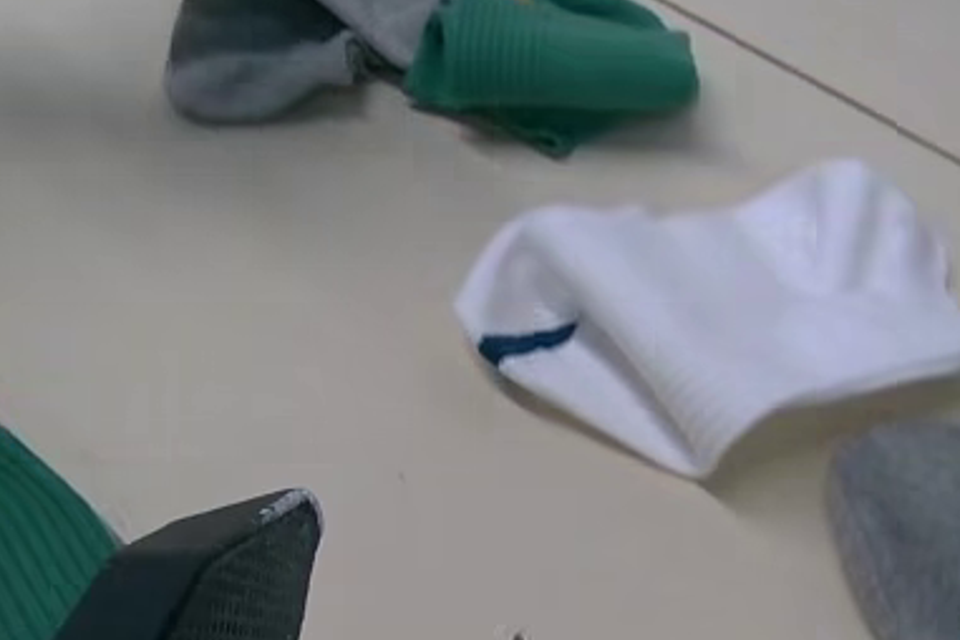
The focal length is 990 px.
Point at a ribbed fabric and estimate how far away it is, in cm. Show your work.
Location: (542, 56)
Opposite edges: (431, 17), (677, 107)
Size in pixels = √((677 − 431)² + (107 − 17)²) = 262 px
True size ≈ 8.6 cm
Depth = focal length × true size ÷ size in pixels = 990 × 8.6 ÷ 262 = 32.5 cm
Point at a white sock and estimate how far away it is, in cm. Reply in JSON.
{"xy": [679, 328], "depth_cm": 25.5}
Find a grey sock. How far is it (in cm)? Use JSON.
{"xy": [280, 26], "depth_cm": 35.5}
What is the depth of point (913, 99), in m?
0.351
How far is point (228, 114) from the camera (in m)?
0.333
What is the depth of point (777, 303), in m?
0.269
